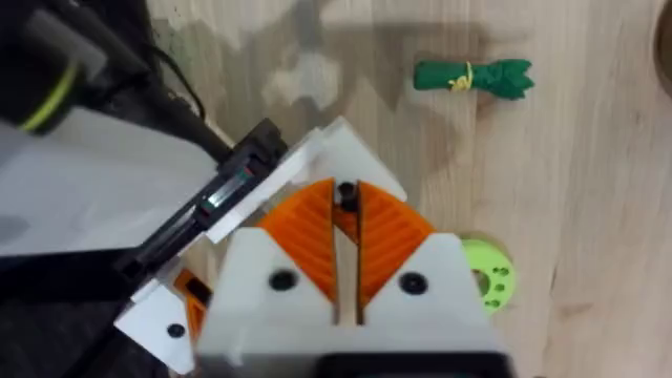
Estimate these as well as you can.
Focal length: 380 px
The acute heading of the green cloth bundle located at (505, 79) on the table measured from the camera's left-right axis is 0°.
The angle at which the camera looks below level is 70°.
